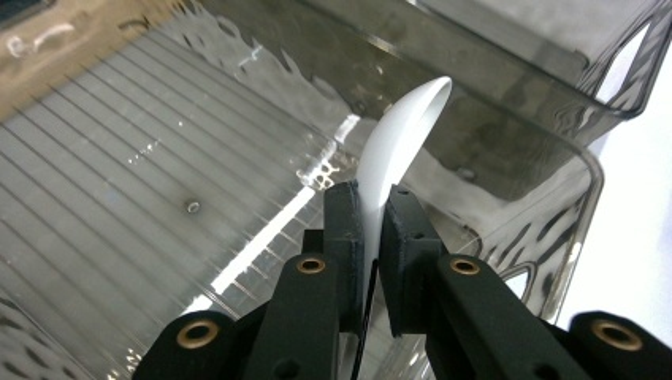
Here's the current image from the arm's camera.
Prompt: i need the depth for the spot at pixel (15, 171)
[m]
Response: about 0.170 metres

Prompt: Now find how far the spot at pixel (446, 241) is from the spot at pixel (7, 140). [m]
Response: about 0.231 metres

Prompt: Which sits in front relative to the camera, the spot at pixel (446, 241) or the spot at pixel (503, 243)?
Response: the spot at pixel (503, 243)

